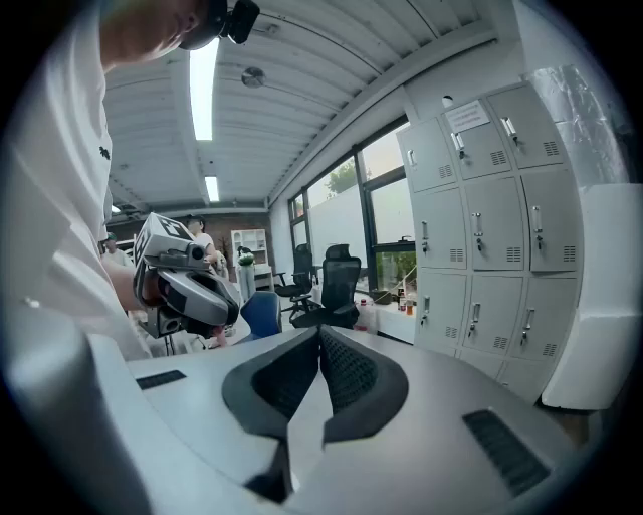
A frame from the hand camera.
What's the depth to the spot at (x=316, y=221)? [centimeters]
314.9
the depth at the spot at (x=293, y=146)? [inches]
89.0
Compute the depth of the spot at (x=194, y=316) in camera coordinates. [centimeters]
11.3
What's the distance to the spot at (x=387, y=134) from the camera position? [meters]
1.576
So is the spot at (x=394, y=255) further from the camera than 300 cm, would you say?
nope
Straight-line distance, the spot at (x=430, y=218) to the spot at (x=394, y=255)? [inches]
43.4
